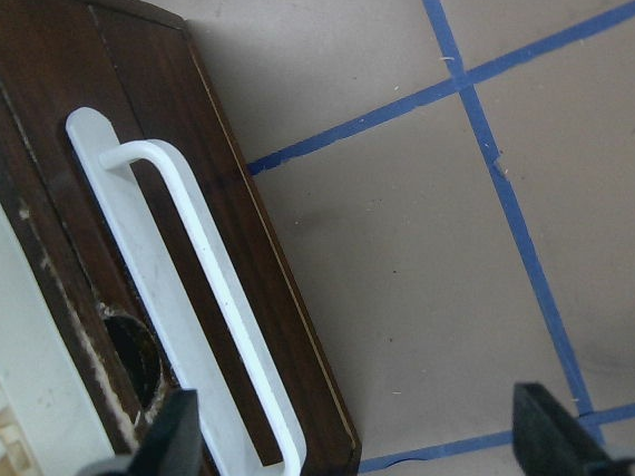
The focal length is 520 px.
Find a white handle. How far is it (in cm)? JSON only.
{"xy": [105, 158], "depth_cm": 21.4}
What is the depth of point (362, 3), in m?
0.337
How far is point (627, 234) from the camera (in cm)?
32.3
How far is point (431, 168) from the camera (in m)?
0.345
